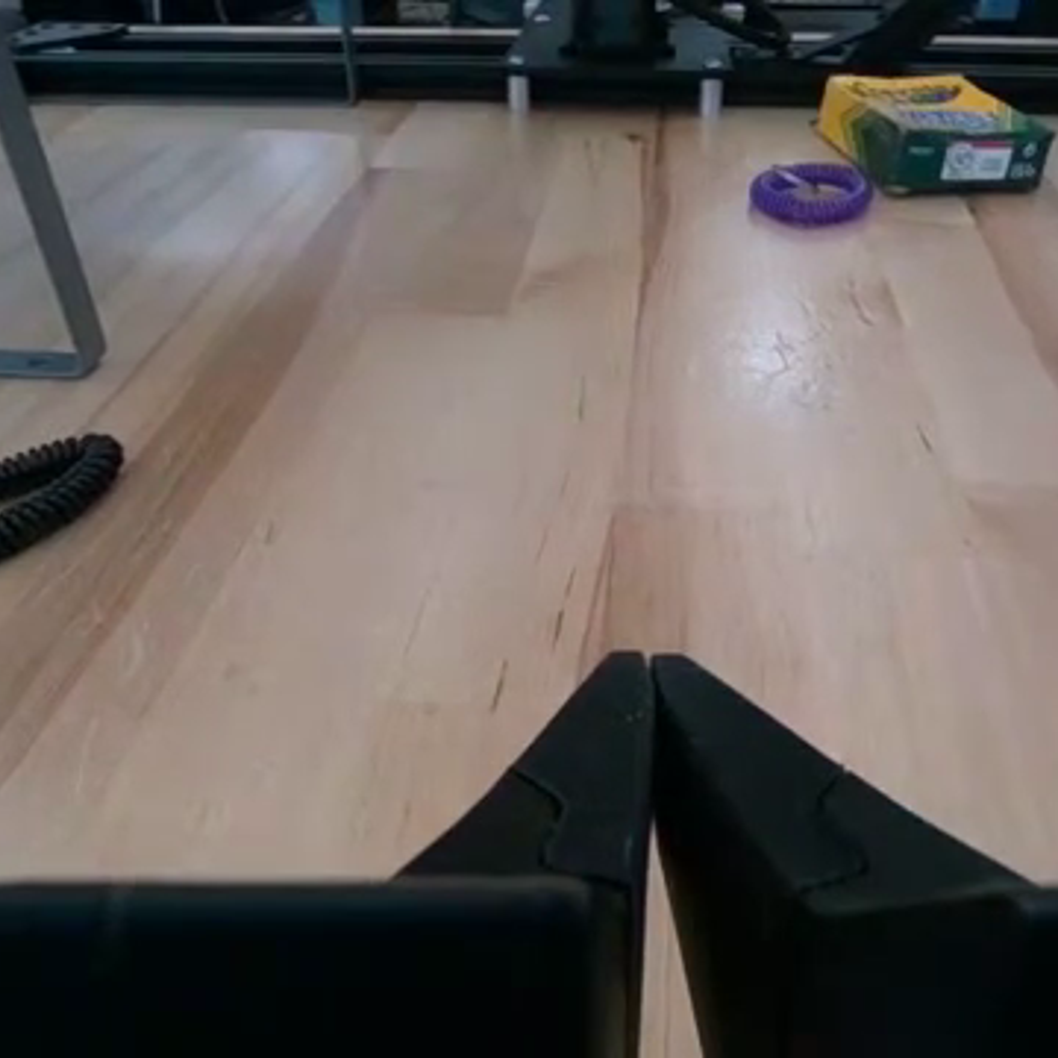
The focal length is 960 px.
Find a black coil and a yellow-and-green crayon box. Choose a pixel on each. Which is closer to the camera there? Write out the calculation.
Black coil: at (51, 480), depth ≈ 25.9 cm
Yellow-and-green crayon box: at (933, 136), depth ≈ 41.3 cm
Depths: 25.9 < 41.3
Closer: black coil
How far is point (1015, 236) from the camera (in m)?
0.389
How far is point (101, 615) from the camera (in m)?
0.222
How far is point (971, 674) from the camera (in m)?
0.205
